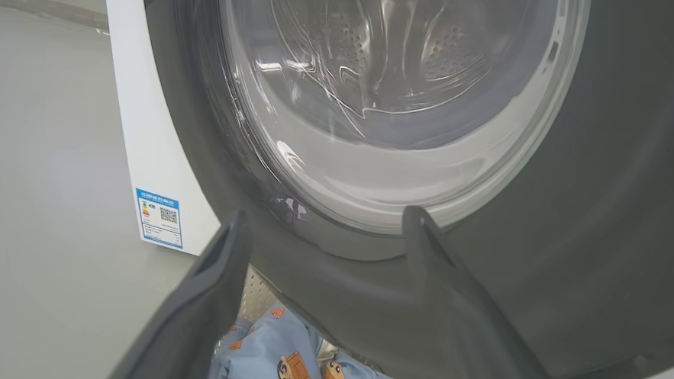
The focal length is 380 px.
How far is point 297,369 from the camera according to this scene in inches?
17.57

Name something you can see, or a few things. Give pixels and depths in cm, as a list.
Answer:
- blue label sticker (159, 217): 56.0 cm

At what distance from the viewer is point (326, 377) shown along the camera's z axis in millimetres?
474

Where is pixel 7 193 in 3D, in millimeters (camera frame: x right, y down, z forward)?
(-560, 7, 635)

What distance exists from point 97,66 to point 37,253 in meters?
0.646

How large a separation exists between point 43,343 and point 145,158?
0.259m

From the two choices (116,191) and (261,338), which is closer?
(261,338)

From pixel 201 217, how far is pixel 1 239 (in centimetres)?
31.7

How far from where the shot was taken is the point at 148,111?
1.480 feet

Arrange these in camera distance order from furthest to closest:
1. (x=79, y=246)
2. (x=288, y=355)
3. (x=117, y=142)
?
(x=117, y=142) > (x=79, y=246) > (x=288, y=355)

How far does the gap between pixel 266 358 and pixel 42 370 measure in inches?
10.81

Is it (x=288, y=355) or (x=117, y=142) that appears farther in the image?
(x=117, y=142)

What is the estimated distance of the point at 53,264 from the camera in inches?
22.11

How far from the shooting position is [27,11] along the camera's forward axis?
1.150m

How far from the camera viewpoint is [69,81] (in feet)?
3.026

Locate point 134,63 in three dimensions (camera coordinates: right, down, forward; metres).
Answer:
(-0.228, -0.142, 0.415)

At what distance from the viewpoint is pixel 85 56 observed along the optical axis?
1031mm

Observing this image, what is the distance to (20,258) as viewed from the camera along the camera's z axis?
557 mm
